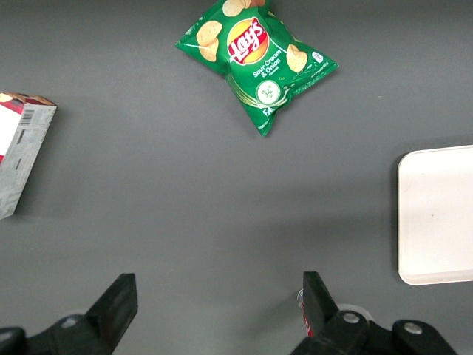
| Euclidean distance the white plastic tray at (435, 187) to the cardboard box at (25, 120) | 28.6 inches |
